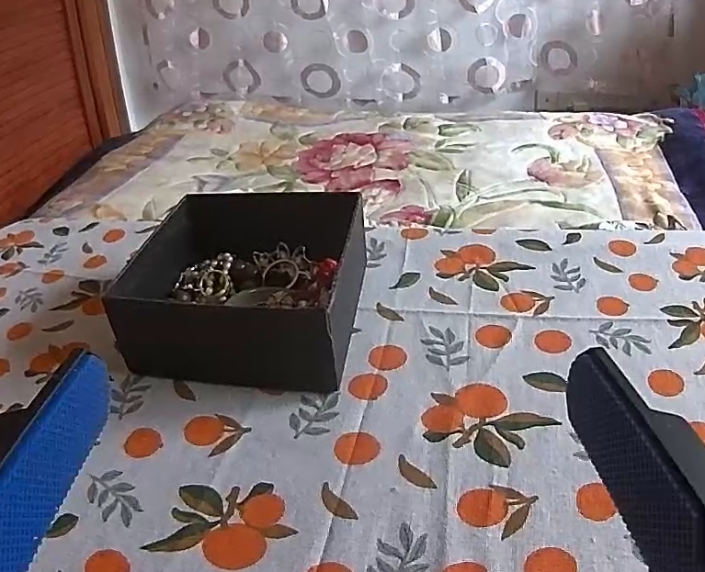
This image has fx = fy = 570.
The z-distance from the camera to the surface at <315, 33> is 2.052 meters.
In this photo, of the surface at <188, 541> and the surface at <93, 140>, the more distant one is the surface at <93, 140>.
The surface at <12, 495> sits 0.072 meters from the camera.
